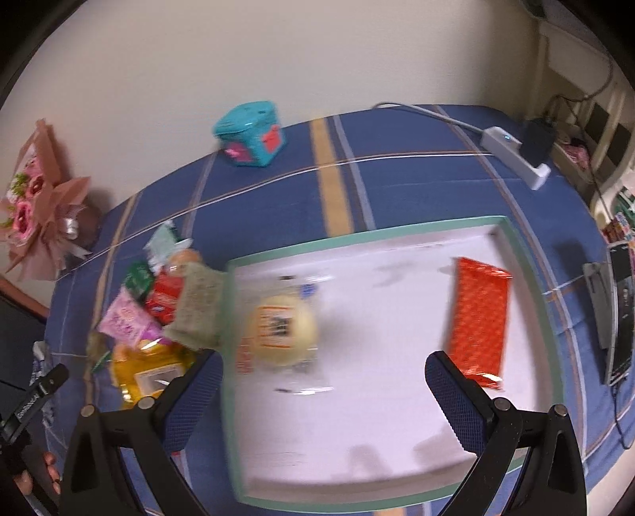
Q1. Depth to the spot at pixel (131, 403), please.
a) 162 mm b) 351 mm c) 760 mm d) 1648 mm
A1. a)

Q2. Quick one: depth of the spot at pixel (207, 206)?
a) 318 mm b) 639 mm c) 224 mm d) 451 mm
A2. a)

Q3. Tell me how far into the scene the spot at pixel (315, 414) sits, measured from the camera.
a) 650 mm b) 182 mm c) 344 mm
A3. b)

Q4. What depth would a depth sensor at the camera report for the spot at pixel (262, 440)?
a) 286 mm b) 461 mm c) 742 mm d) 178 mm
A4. d)

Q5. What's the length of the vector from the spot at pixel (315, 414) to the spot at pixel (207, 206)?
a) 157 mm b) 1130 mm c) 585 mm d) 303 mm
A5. d)

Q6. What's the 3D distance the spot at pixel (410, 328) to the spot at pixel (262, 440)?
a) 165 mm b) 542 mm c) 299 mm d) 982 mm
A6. a)

